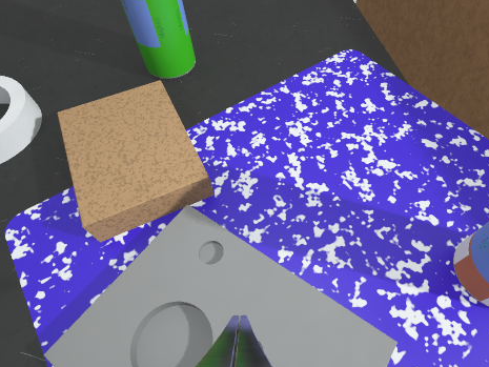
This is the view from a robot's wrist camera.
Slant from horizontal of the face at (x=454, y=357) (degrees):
0
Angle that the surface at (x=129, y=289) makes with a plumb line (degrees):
90
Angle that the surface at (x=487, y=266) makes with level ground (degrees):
90
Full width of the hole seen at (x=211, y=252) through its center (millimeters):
18
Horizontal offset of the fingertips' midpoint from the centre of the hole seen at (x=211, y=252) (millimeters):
67
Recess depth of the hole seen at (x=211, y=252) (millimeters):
4
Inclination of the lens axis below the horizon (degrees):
56
